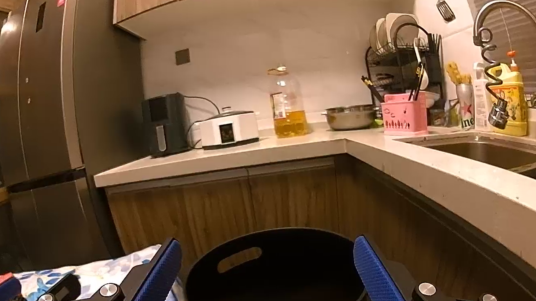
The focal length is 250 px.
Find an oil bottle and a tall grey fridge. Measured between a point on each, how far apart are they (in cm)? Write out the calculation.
Oil bottle: at (290, 121), depth ≈ 112.6 cm
Tall grey fridge: at (69, 88), depth ≈ 69.8 cm
Gap across the image ≈ 88.0 cm
Depth gap = 112.6 − 69.8 = 42.8 cm
Total distance = √(gap across the image² + depth gap²) = √(88.0² + 42.8²) = 97.9 cm
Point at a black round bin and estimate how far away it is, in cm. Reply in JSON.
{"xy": [303, 280], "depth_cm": 38.7}
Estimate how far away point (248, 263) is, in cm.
38.8
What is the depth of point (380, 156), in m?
0.492
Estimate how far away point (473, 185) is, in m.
0.205
